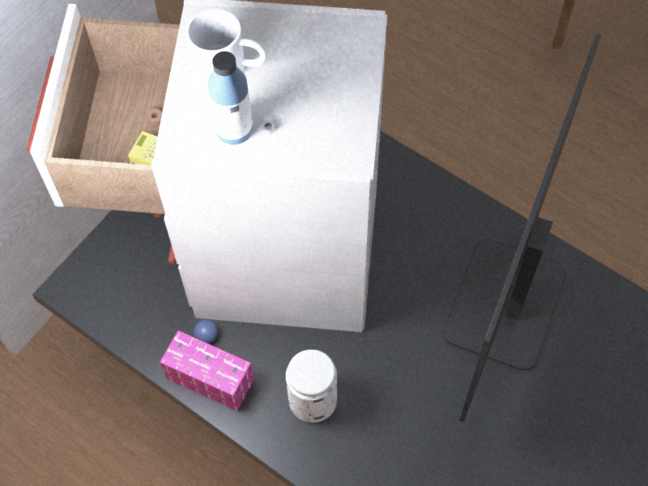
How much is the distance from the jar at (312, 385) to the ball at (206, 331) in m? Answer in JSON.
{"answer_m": 0.25}
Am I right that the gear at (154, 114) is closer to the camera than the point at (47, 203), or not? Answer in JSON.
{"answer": true}
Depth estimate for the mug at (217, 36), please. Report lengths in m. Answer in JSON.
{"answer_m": 1.57}
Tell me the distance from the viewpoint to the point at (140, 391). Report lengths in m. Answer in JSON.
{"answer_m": 2.64}
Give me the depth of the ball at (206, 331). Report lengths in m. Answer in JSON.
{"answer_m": 1.90}
